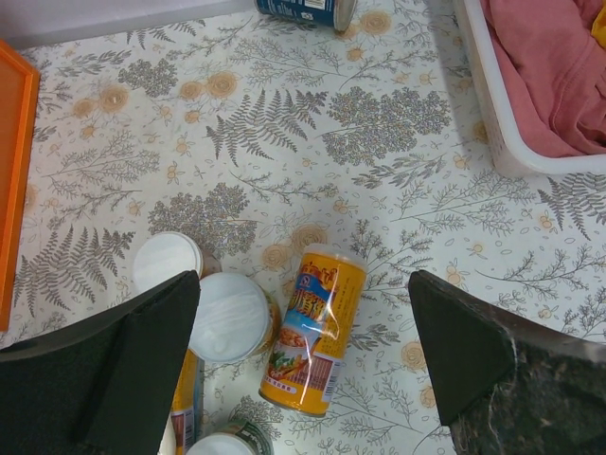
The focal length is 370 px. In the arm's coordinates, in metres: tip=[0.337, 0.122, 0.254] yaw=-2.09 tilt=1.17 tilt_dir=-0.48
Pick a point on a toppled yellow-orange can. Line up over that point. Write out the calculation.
Toppled yellow-orange can: pixel (312, 333)
Spot straight below the gripper: (329, 313)
Error right in the image ≈ -0.015 m
Error up in the image ≈ -0.016 m
Image right, in the arm's axes = (cos(yaw), sin(yaw)) = (cos(-2.09), sin(-2.09)) = (-0.496, -0.868)
Image up, in the arm's axes = (-sin(yaw), cos(yaw)) = (0.868, -0.496)
Move = error right × image right + error up × image up = -0.015 × (-0.496, -0.868) + (-0.016) × (0.868, -0.496) = (-0.006, 0.021) m
New position = tip + move = (0.337, 0.122) + (-0.006, 0.021) = (0.331, 0.143) m
Distance to move = √((-0.006)² + 0.021²) = 0.022 m
Lined up before moving (within 0.02 m)? 0.022 ≥ 0.02, so no
